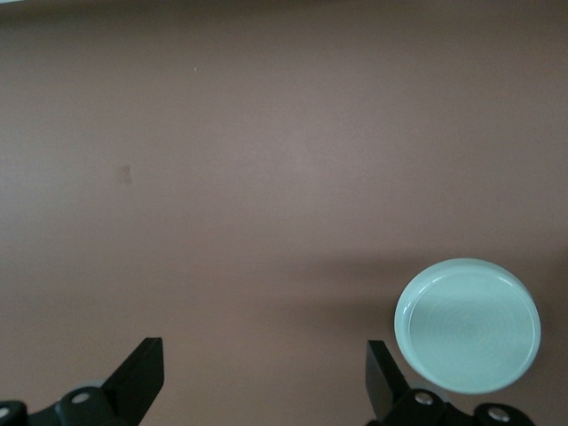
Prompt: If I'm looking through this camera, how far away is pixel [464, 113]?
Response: roughly 43.9 cm

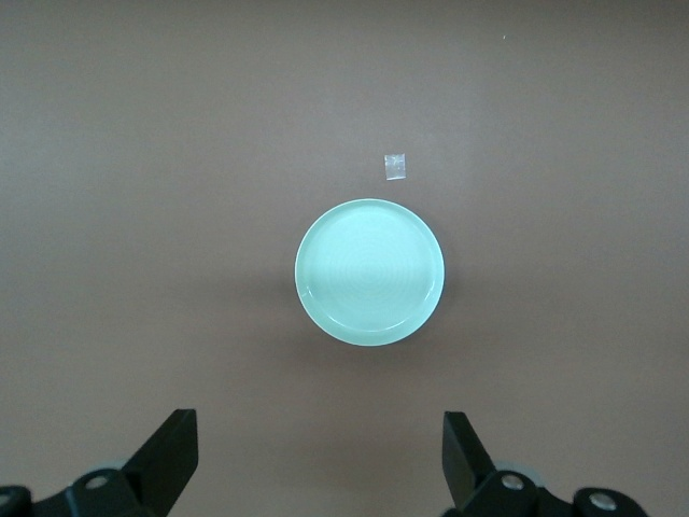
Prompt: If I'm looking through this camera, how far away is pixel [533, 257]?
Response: roughly 51.6 cm

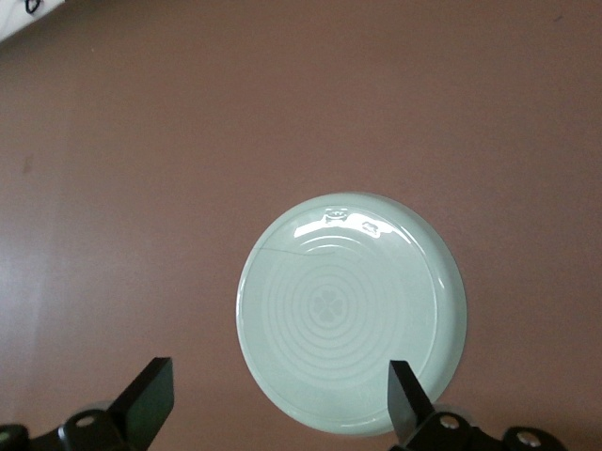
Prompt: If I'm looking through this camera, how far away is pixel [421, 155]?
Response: roughly 27.1 cm

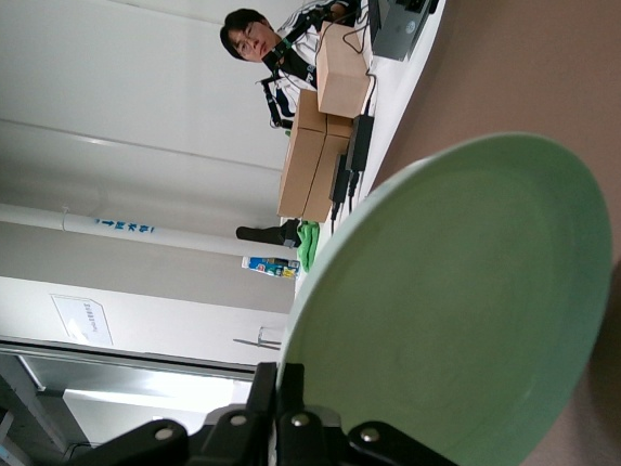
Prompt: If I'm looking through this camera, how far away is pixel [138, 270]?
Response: roughly 276.3 cm

